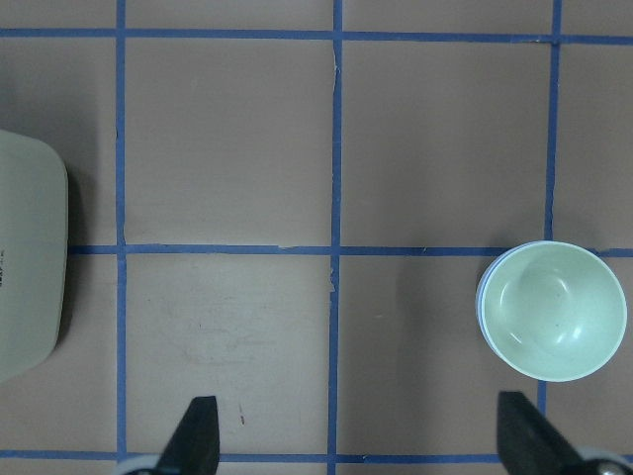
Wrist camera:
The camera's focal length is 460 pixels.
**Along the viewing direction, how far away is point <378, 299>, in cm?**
approx. 51.4cm

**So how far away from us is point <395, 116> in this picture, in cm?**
approx. 49.3cm

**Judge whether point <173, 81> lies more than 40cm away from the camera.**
yep

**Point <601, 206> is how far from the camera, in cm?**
approx. 51.4cm

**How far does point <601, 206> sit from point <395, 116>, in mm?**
approx. 253mm

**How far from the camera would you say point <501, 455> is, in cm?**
approx. 13.6cm

